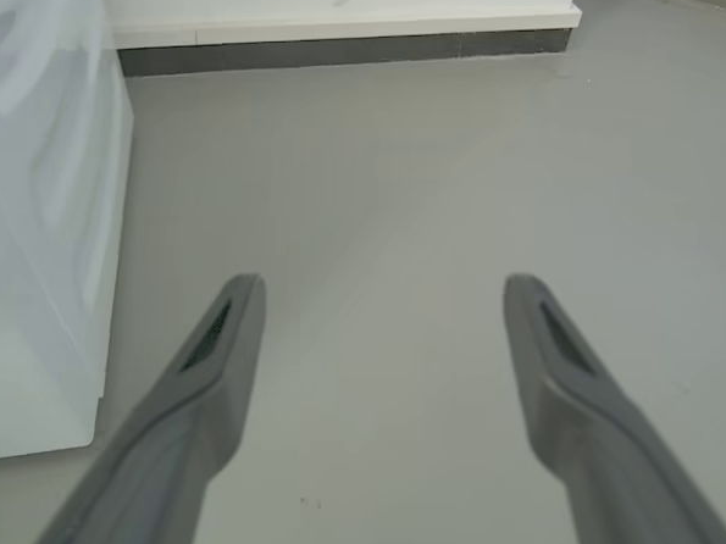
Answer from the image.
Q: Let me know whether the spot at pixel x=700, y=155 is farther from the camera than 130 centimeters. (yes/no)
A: no
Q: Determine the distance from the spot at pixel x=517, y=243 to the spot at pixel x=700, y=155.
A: The spot at pixel x=517, y=243 and the spot at pixel x=700, y=155 are 33.8 centimeters apart.
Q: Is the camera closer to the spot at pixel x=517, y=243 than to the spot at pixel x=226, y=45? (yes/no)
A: yes
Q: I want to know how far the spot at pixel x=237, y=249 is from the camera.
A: The distance between the lens and the spot at pixel x=237, y=249 is 67.3 centimeters.
